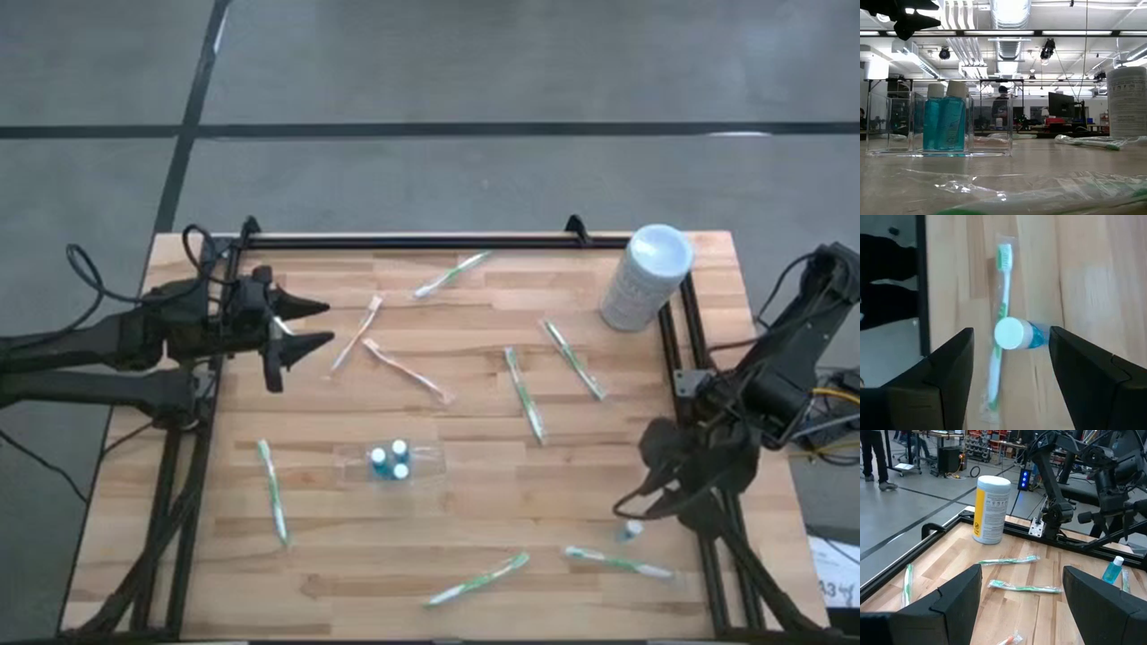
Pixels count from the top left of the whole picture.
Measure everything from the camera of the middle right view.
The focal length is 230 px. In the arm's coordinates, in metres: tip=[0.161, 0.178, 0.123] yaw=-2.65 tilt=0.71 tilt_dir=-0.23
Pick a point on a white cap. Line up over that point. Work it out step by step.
White cap: at (1010, 333)
Spot straight below the gripper: (1081, 330)
Error right in the picture ≈ -0.028 m
Error up in the picture ≈ 0.000 m
Picture right, in the arm's axes = (cos(yaw), sin(yaw)) = (cos(-2.65), sin(-2.65)) = (-0.882, -0.472)
Picture up, in the arm's axes = (-sin(yaw), cos(yaw)) = (0.472, -0.882)
Move = error right · picture right + error up · picture up = -0.028 · (-0.882, -0.472) + 0.000 · (0.472, -0.882) = (0.025, 0.013) m
New position = tip + move = (0.161, 0.178) + (0.025, 0.013) = (0.186, 0.191) m
Length of the move = √(0.025² + 0.013²) = 0.028 m
Lined up already (within 0.02 m)? 0.028 ≥ 0.02, so no
